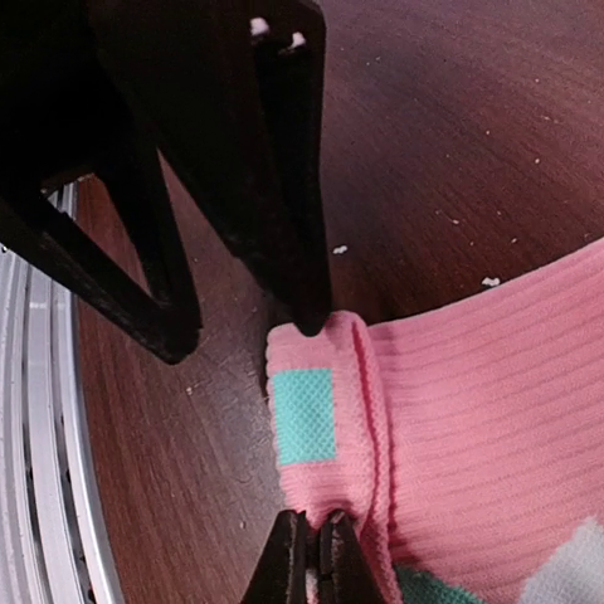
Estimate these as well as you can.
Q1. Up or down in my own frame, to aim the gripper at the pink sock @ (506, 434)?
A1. up

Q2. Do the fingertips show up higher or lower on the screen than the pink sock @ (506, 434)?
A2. lower

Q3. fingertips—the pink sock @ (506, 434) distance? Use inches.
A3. 2.0 in

